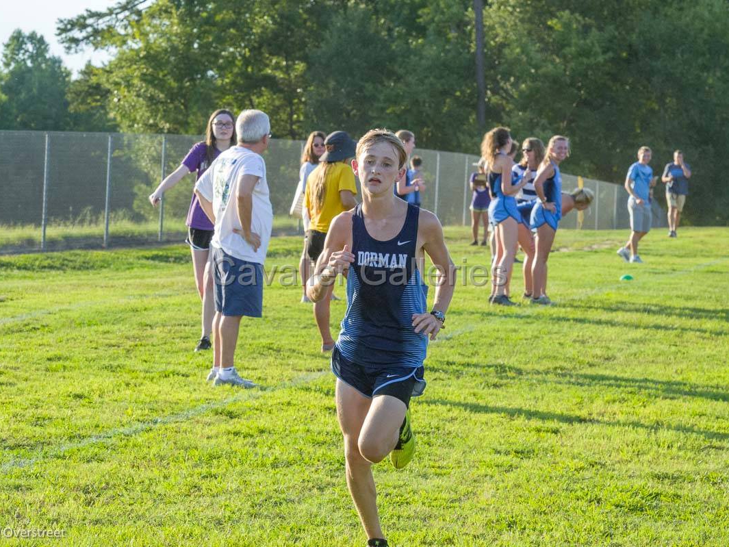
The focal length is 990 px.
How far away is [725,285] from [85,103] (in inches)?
1561

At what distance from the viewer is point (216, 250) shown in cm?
748

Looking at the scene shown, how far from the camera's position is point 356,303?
428 cm

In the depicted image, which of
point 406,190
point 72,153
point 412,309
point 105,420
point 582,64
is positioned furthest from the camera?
point 582,64

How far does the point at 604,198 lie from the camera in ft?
130

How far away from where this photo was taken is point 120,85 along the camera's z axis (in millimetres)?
44225

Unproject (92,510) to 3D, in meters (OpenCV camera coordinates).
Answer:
(-1.26, 1.10, 4.59)

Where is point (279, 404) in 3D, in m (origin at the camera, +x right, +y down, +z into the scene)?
(-0.58, 0.89, 6.74)

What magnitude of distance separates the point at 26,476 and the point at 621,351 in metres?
5.87

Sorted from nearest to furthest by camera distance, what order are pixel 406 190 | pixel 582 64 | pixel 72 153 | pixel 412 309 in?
pixel 412 309, pixel 406 190, pixel 72 153, pixel 582 64

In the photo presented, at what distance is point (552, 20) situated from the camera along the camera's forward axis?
42824 millimetres

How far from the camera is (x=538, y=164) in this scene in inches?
461

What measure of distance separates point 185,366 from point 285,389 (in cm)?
114

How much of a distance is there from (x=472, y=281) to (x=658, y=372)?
6.46 metres

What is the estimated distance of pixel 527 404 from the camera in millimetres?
6983

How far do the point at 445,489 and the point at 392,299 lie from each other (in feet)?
4.36

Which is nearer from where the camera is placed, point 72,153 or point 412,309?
point 412,309

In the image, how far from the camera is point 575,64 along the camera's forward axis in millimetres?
42579

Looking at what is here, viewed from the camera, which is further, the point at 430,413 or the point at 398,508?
the point at 430,413

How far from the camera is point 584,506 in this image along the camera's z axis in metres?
4.82

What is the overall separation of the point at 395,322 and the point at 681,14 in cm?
4257

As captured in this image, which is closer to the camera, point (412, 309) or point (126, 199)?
point (412, 309)

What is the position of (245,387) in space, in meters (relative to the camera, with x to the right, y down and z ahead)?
(-0.87, 0.83, 7.25)
